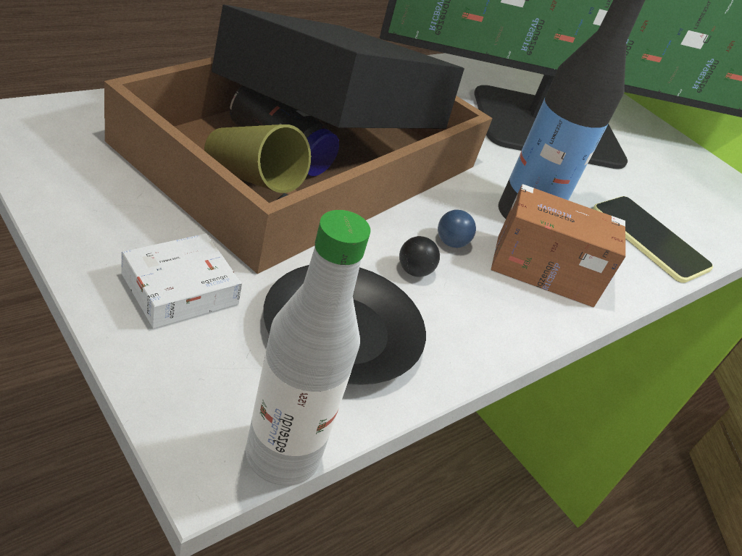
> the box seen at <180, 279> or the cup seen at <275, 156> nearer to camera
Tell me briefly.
Going with the box.
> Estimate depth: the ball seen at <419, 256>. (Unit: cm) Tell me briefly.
Around 73.1 cm.
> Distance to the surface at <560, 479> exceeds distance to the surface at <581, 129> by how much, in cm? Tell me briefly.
Something like 85.6 cm.
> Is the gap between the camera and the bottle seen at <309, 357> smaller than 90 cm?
yes
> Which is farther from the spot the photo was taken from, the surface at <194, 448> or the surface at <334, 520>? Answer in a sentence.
The surface at <334, 520> lies farther out.
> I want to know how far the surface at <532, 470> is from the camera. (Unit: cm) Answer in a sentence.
The camera is 170.1 cm from the surface at <532, 470>.
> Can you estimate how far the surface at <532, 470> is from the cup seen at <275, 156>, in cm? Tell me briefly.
About 119.6 cm apart.
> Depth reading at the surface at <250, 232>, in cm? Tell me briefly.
68.7 cm, roughly.
